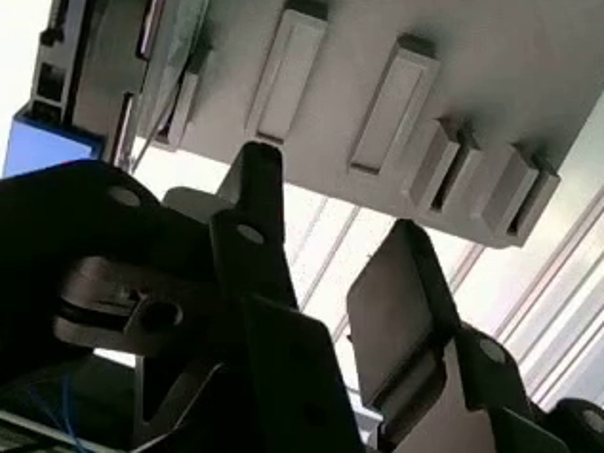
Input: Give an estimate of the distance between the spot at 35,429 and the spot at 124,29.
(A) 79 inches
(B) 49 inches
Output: (B) 49 inches
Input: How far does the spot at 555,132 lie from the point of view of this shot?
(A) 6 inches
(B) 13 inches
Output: (B) 13 inches
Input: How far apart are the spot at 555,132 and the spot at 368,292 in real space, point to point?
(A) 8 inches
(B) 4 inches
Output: (A) 8 inches
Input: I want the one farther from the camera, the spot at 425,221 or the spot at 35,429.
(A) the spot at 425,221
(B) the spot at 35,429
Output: (B) the spot at 35,429
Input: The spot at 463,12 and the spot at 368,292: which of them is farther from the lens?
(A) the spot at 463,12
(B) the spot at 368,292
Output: (A) the spot at 463,12
